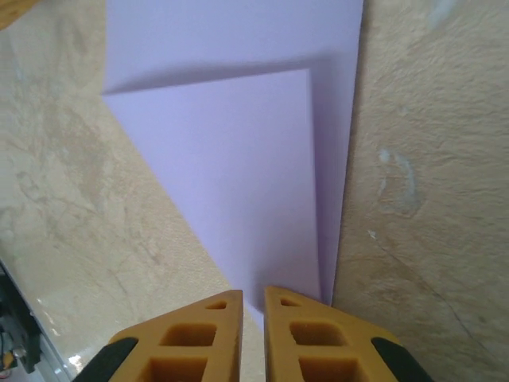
**Question:** alignment move for the lavender paper sheet located at (165, 44)?
A) right by 3.0 cm; down by 6.9 cm B) left by 3.0 cm; down by 6.9 cm C) right by 3.0 cm; up by 6.9 cm D) left by 3.0 cm; up by 6.9 cm
**Answer:** D

**Question:** At what distance from the camera does the lavender paper sheet located at (165, 44) appear?
A) 5.0 cm B) 10.1 cm
**Answer:** B

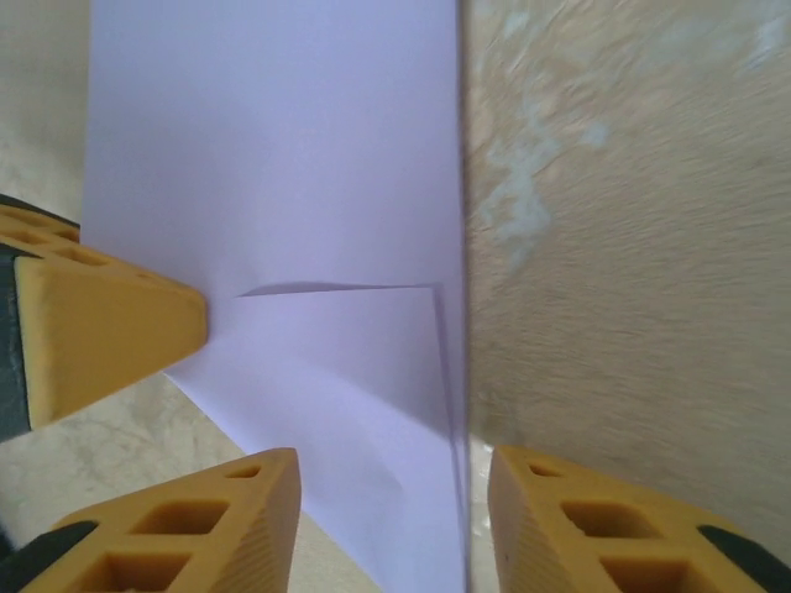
**Question:** alignment move for the paper located at (273, 141)?
A) left by 3.1 cm; down by 5.2 cm B) left by 3.1 cm; up by 5.2 cm C) right by 3.1 cm; up by 5.2 cm D) right by 3.1 cm; down by 5.2 cm
**Answer:** B

**Question:** At what distance from the camera does the paper located at (273, 141) appear?
A) 23.8 cm B) 12.2 cm
**Answer:** B

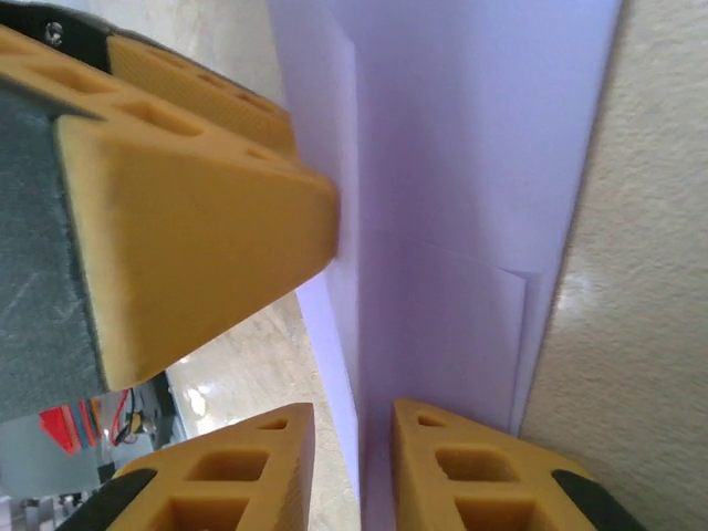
**Question:** alignment move for the lavender paper sheet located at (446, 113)?
A) right by 1.7 cm; down by 6.1 cm B) right by 1.7 cm; up by 6.1 cm
**Answer:** B

**Question:** At what distance from the camera does the lavender paper sheet appear?
A) 1.7 cm B) 8.1 cm C) 17.3 cm D) 3.8 cm
**Answer:** B

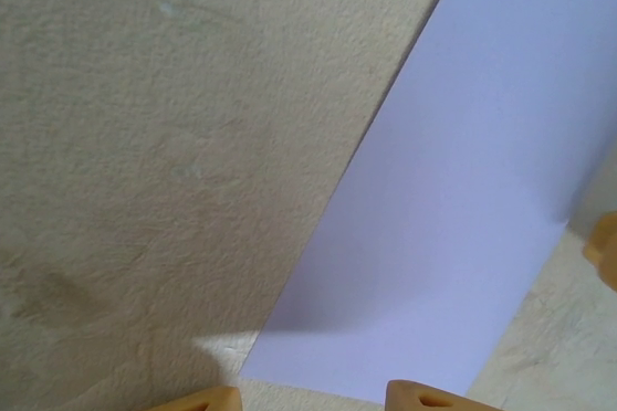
**Question:** alignment move for the paper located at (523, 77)?
A) left by 5.6 cm; up by 6.2 cm B) left by 5.6 cm; down by 6.2 cm C) right by 5.6 cm; up by 6.2 cm D) right by 5.6 cm; down by 6.2 cm
**Answer:** C

**Question:** At what distance from the camera does the paper appear?
A) 53.4 cm B) 5.2 cm C) 11.3 cm D) 24.5 cm
**Answer:** C

